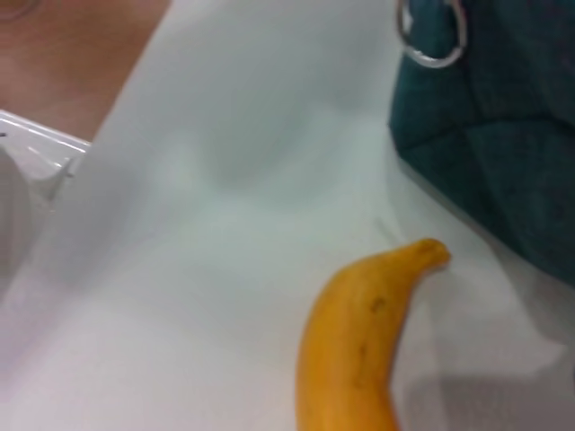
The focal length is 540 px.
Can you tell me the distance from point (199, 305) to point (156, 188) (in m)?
0.06

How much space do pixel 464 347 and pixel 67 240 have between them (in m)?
0.18

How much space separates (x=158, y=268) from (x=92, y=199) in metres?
0.04

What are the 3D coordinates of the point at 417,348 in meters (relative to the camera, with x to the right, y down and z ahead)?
(0.054, 0.057, 0.237)

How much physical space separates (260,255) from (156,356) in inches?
2.40

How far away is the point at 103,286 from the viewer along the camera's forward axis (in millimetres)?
234

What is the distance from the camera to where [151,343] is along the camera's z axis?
0.746 feet

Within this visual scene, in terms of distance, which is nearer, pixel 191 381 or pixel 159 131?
pixel 191 381

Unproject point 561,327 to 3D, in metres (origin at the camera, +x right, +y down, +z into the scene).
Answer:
(0.121, 0.050, 0.249)

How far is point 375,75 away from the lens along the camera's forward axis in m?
0.28

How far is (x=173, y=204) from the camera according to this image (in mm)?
248

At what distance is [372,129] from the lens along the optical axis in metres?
0.27

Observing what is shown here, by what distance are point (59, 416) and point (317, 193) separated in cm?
14.3

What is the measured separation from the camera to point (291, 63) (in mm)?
281

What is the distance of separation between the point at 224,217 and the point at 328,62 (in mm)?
101

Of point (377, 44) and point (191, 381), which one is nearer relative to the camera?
point (191, 381)

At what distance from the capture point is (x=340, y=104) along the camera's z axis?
0.28m

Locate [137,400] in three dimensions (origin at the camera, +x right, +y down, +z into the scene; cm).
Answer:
(-6.3, 7.3, 22.0)

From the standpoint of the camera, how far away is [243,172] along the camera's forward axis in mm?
258

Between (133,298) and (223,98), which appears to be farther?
(223,98)

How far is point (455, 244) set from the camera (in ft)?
0.84
